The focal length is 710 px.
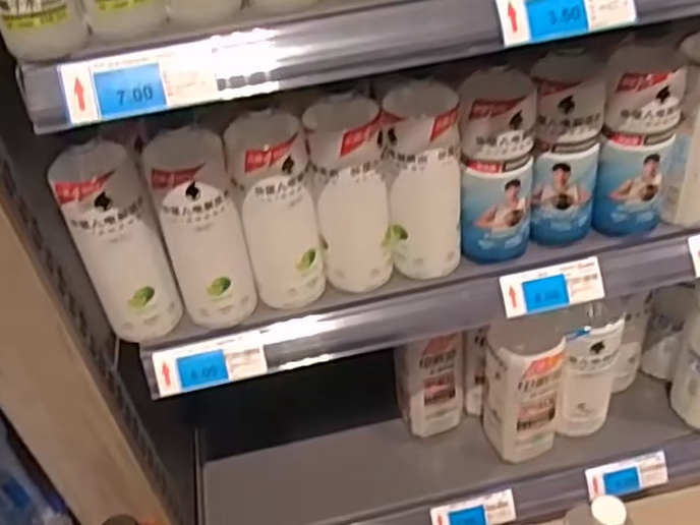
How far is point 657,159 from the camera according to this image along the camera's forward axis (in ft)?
2.113

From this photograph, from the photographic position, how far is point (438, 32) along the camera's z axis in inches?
22.40

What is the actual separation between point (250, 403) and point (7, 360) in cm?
45.3

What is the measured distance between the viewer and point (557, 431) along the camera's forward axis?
0.853 meters

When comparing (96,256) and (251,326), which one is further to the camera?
(251,326)

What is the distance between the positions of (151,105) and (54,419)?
307mm

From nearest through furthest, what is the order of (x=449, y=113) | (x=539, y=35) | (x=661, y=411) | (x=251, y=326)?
(x=539, y=35)
(x=449, y=113)
(x=251, y=326)
(x=661, y=411)

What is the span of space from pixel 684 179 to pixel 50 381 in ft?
1.978

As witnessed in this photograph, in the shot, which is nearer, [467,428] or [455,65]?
[455,65]

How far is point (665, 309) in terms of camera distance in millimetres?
858

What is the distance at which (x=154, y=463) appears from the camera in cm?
73.7

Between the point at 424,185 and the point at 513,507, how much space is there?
420mm

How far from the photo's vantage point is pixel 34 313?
54.6cm

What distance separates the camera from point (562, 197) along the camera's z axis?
0.669 metres

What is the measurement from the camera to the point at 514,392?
76.6 centimetres

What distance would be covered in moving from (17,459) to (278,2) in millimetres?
460

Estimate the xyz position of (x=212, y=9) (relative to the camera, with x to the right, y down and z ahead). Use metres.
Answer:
(-0.099, -0.182, 0.515)

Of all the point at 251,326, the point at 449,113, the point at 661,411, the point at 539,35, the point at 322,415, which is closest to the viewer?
the point at 539,35

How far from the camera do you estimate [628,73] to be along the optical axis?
0.616 m

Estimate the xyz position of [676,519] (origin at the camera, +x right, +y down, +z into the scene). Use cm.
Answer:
(43.3, 34.1, 95.0)

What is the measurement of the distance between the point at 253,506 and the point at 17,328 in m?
0.425

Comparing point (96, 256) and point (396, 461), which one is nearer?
point (96, 256)

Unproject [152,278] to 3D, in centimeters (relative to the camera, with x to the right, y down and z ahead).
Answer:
(-17.4, 1.4, 62.8)
